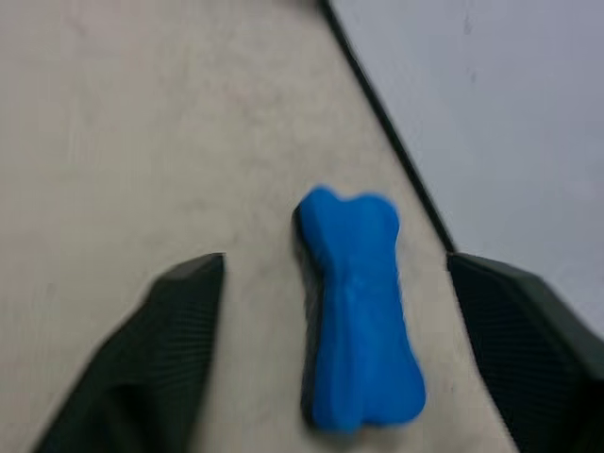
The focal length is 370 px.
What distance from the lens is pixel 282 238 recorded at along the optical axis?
13.0cm

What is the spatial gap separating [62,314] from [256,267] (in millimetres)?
53

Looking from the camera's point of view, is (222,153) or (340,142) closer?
(222,153)

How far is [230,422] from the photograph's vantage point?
0.090 meters

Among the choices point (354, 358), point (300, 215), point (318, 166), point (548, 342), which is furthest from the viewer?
point (318, 166)

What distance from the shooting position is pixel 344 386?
95 millimetres

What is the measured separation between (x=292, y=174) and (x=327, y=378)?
8.1cm

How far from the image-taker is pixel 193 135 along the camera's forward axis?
133mm

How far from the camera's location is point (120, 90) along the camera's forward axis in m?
0.126

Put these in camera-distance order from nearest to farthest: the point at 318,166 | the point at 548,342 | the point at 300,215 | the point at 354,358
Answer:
1. the point at 548,342
2. the point at 354,358
3. the point at 300,215
4. the point at 318,166

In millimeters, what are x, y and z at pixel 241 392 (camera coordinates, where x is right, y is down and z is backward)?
(-14, 42, -95)

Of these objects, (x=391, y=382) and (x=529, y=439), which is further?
(x=391, y=382)

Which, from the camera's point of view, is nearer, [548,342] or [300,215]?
[548,342]

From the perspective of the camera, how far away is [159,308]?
7.0cm

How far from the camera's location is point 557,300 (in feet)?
0.227

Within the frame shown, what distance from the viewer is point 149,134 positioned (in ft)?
0.405

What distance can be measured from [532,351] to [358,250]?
57mm

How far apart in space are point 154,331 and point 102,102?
3.53 inches

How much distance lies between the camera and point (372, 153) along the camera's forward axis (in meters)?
0.185

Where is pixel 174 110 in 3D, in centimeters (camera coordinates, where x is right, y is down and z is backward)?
(-4.4, -4.2, -13.3)

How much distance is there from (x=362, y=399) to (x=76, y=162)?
0.103m

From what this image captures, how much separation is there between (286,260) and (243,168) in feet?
0.125

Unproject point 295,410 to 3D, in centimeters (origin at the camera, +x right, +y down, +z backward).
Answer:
(0.0, 5.0, -10.1)
